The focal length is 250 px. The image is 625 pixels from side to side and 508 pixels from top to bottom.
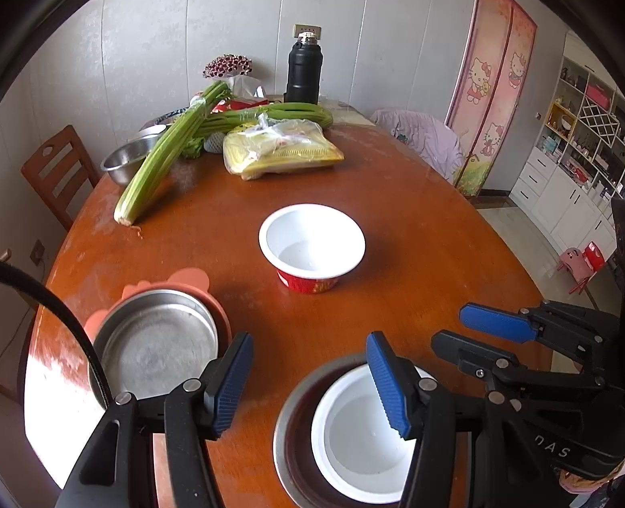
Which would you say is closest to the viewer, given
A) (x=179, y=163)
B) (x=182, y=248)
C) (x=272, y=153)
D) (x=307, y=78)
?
(x=182, y=248)

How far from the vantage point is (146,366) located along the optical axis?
6.59 inches

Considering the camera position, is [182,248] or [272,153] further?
[272,153]

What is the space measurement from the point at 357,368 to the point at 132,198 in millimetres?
384

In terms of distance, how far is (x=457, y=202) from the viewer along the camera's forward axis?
453 mm

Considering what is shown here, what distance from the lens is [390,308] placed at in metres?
0.264

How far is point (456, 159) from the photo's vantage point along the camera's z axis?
43.44 inches

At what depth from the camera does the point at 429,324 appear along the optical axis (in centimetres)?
25.2

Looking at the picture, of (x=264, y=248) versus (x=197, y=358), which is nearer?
(x=197, y=358)

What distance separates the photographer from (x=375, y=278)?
0.292 m

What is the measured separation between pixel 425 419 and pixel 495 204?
2.953 m

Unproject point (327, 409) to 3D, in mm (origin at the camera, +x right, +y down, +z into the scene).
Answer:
(10, 102, 140)

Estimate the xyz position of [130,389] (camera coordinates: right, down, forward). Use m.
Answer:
(-0.161, 0.115, 0.147)

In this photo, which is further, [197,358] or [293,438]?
[197,358]

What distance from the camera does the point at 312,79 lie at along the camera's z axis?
0.606 m

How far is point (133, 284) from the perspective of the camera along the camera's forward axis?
252 millimetres

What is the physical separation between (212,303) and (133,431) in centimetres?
16.8

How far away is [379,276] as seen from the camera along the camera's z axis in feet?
0.967

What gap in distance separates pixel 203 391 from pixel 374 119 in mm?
1330

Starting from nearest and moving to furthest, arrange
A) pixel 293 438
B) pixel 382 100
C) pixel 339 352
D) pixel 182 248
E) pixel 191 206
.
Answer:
pixel 293 438, pixel 339 352, pixel 182 248, pixel 191 206, pixel 382 100

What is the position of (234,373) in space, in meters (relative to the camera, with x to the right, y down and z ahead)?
(-0.032, 0.047, 0.088)

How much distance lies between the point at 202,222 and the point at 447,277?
35.7 centimetres

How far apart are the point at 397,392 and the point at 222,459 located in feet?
0.578
